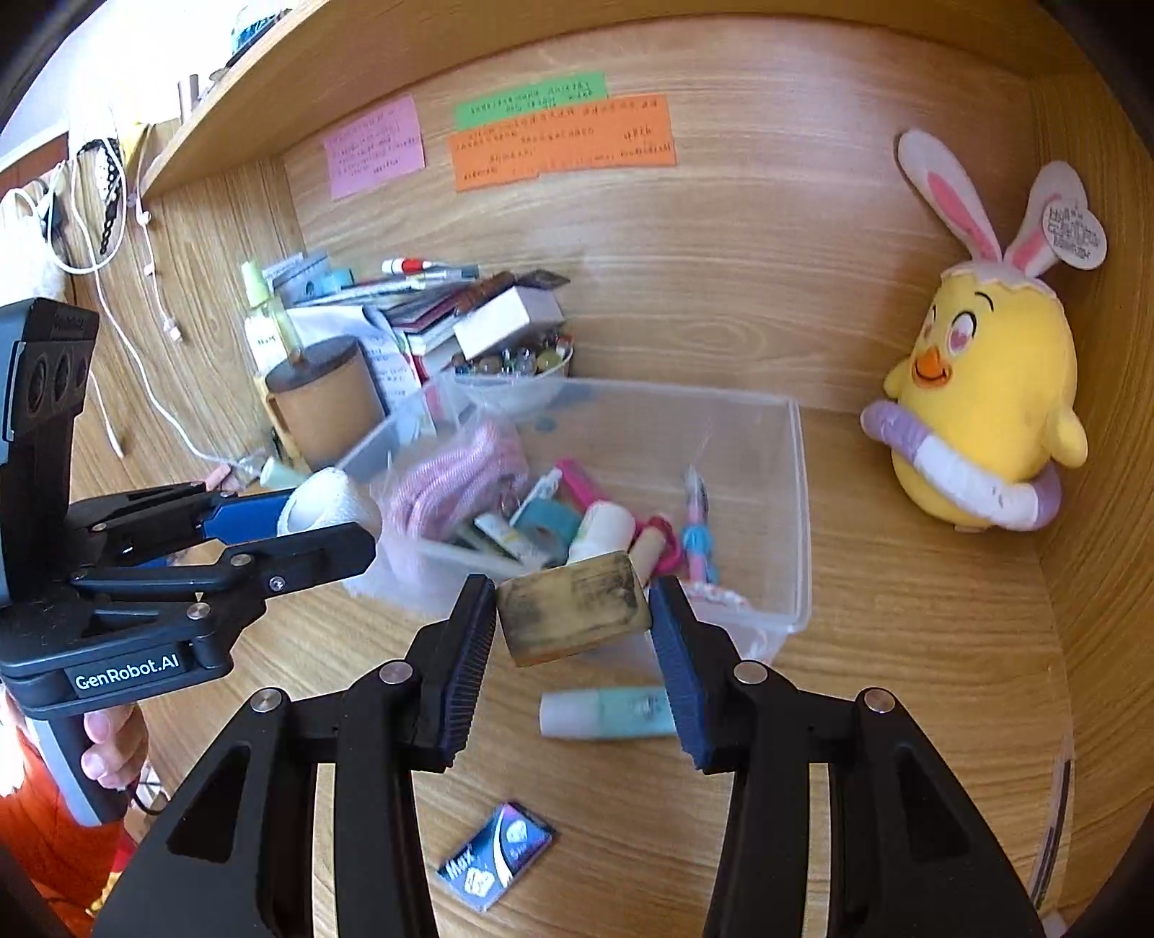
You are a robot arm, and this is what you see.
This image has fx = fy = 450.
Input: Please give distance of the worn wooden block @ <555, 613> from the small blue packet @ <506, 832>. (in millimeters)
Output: Around 116 mm.
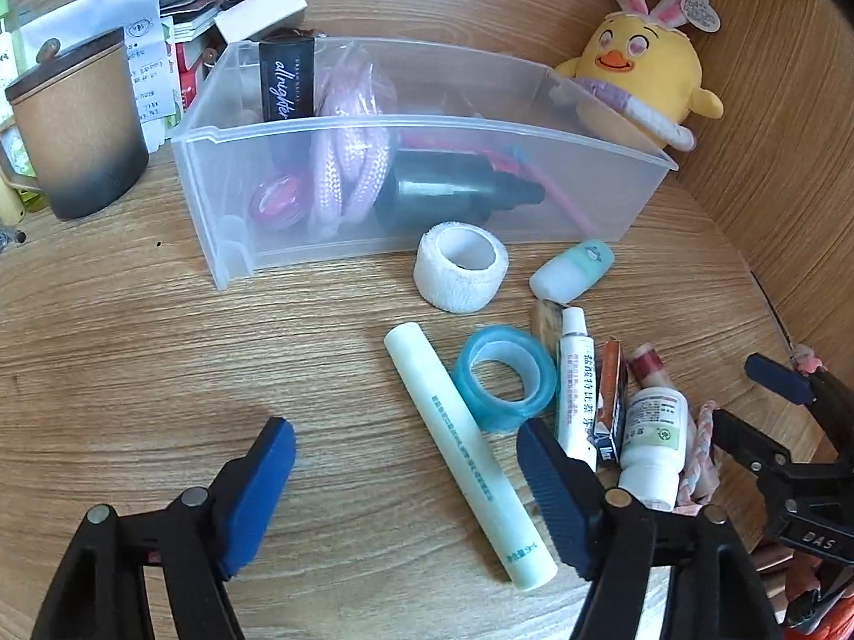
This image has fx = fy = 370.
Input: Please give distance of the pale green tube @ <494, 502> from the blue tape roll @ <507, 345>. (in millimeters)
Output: Around 61 mm.
